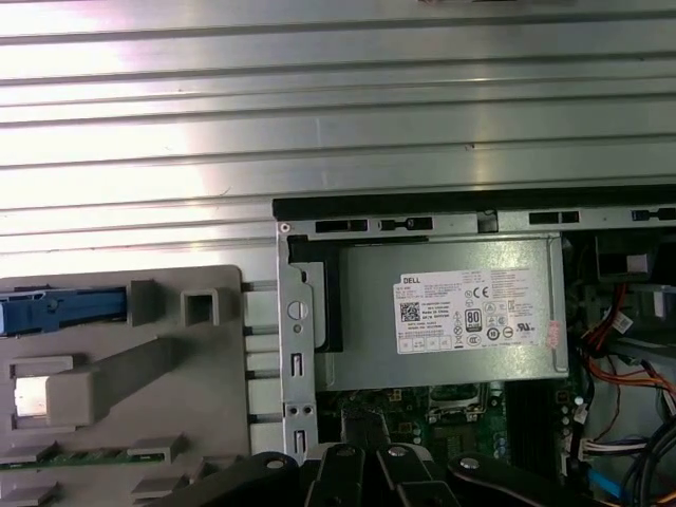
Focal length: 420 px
Looking through the camera, the spot at pixel [485, 88] is about 38.8 cm away.
Taking depth into account, the spot at pixel [314, 109] and the spot at pixel [136, 429] are 32.6 cm apart.
The straight-line distance between the spot at pixel [432, 452] and the spot at pixel [556, 410] is 11.3 cm.
Taking depth into account, the spot at pixel [5, 238] and the spot at pixel [632, 331] are 56.6 cm apart.
In camera coordinates, the spot at pixel [432, 452] has a depth of 35.8 cm.
